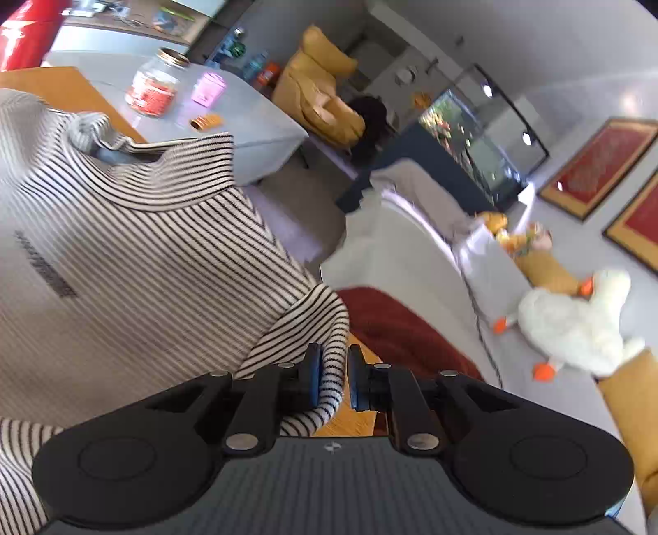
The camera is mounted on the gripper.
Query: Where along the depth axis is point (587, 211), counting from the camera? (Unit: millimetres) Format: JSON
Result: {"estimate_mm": 1277}
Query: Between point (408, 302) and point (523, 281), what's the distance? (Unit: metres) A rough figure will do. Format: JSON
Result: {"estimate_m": 0.79}
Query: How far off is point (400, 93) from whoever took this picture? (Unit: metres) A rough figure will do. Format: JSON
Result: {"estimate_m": 4.88}
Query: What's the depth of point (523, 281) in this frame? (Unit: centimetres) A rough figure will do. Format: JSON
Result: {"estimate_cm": 116}
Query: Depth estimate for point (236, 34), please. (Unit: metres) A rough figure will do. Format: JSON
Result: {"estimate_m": 2.24}
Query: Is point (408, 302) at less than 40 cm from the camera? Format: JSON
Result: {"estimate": false}
